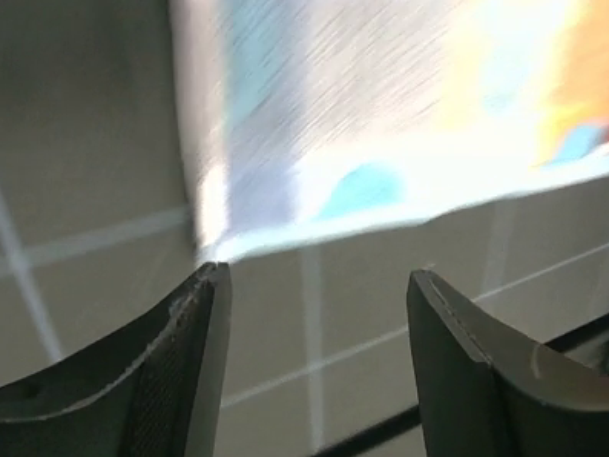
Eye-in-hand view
what is distance of the spot at (23, 169) to the camera
Write numbers in words. -> nineteen centimetres
what is distance of the spot at (31, 255) to the camera
Write numbers in words. -> twenty-one centimetres
what is distance of the spot at (194, 45) to the camera
Write numbers in words. -> eighteen centimetres
what is distance of the spot at (599, 101) to the camera
Write numbers in words. -> twenty-eight centimetres
what is distance of the spot at (591, 193) to the camera
Write numbers in words. -> thirty-four centimetres
what is distance of the spot at (0, 259) to the camera
Write numbers in words. -> twenty centimetres
